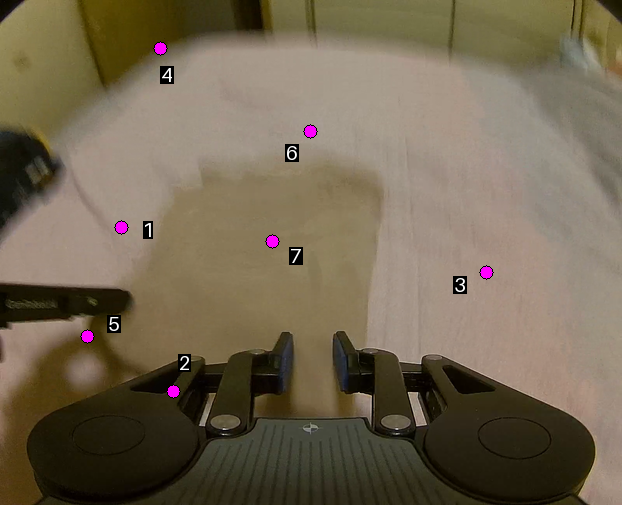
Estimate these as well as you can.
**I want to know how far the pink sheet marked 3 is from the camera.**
21.9 cm

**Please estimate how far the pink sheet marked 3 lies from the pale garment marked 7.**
19.3 cm

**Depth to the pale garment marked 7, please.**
24.9 cm

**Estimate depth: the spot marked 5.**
20.3 cm

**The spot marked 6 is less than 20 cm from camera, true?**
No

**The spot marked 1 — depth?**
29.1 cm

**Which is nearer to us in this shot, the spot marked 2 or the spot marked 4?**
The spot marked 2

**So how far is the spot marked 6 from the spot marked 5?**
36.4 cm

